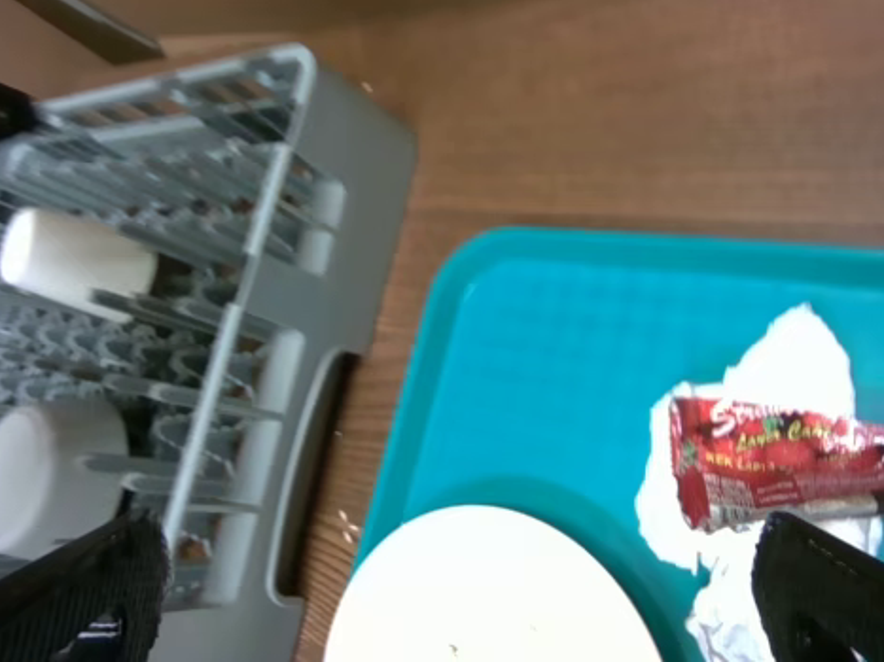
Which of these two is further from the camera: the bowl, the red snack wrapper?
the bowl
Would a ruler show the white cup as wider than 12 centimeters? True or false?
false
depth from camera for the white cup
roughly 42.6 centimeters
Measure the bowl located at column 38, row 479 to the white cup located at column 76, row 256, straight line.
roughly 15.1 centimeters
